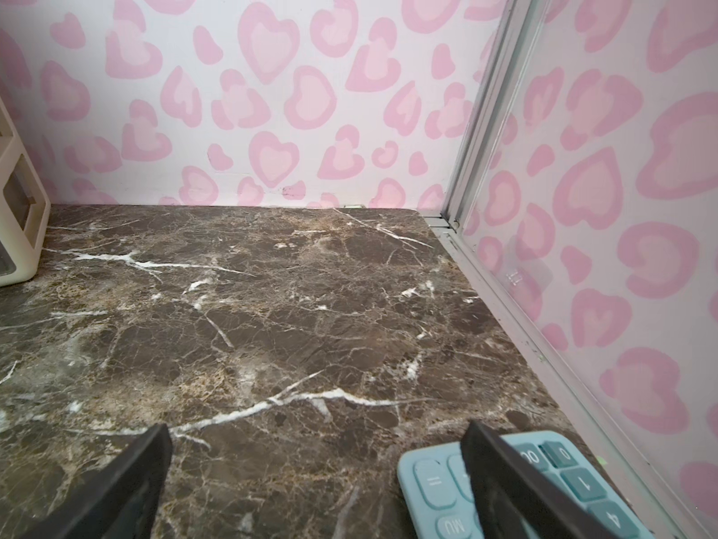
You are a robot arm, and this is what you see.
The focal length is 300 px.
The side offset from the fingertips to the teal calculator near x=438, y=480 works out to 2.8 inches to the right.
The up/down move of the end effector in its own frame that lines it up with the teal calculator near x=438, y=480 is 3.6 inches down.
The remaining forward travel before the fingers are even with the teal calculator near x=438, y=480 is 1.7 inches.
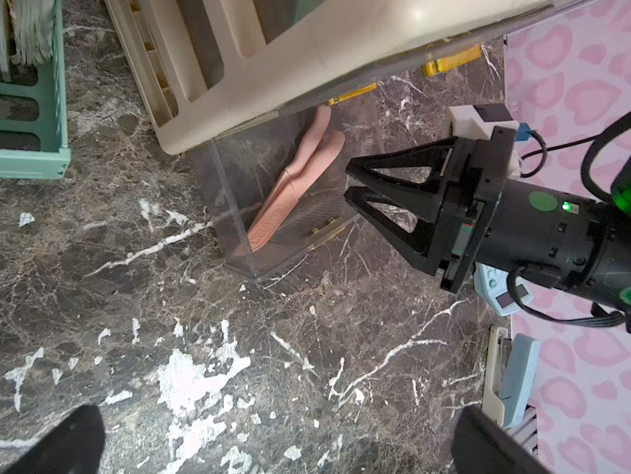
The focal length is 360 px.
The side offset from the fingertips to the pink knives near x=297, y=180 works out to 0.8 inches to the right.
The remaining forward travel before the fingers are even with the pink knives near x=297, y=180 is 11.3 inches.
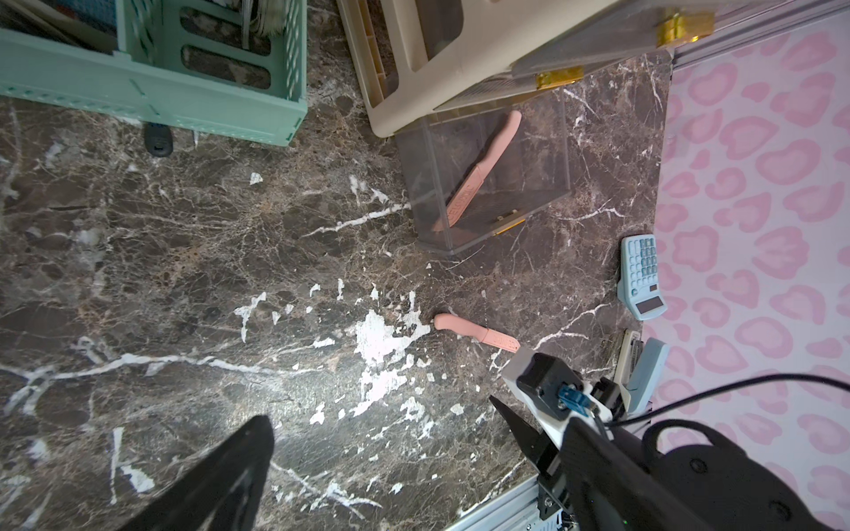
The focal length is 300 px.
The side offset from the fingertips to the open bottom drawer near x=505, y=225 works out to 3.7 inches to the right.
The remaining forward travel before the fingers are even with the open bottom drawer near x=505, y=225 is 8.9 inches.
